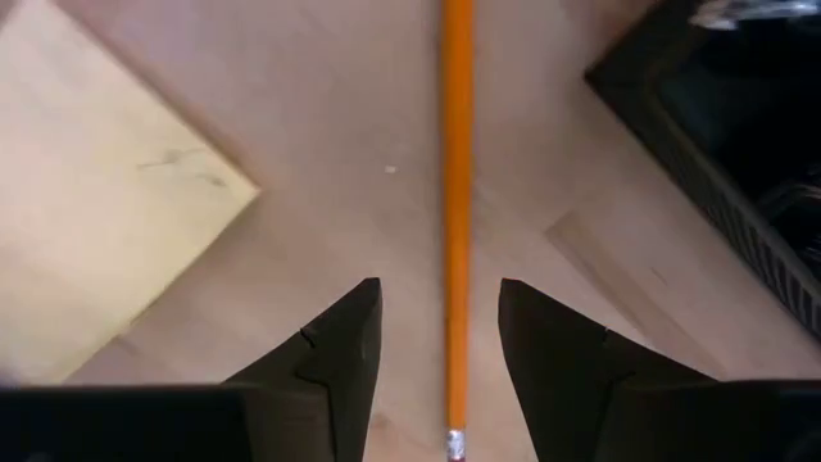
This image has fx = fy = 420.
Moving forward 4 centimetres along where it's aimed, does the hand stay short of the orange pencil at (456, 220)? No
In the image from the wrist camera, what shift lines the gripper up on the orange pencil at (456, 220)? 0.4 centimetres right, then 1.3 centimetres up
